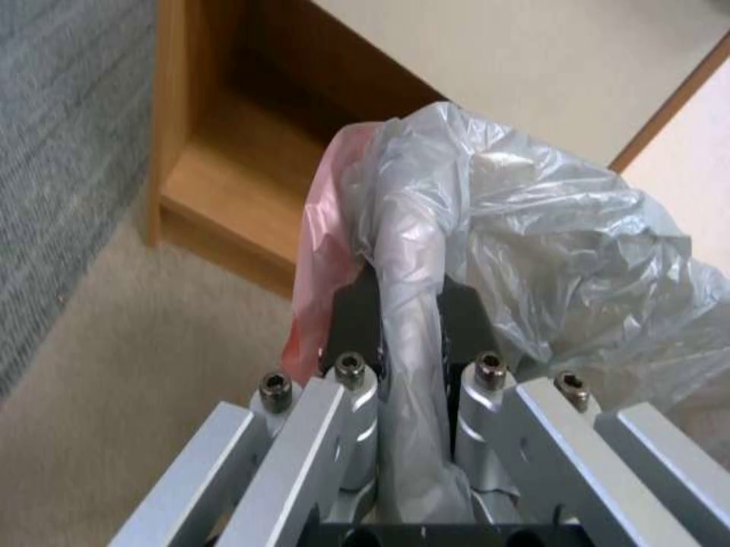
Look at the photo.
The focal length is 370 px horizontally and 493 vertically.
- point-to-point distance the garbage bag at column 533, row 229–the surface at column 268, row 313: 35.8 cm
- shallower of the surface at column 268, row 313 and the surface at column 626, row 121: The surface at column 626, row 121
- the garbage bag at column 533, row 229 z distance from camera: 15.8 cm
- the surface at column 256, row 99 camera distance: 52.5 cm
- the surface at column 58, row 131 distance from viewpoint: 44.0 cm
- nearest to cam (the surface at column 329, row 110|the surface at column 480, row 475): The surface at column 480, row 475
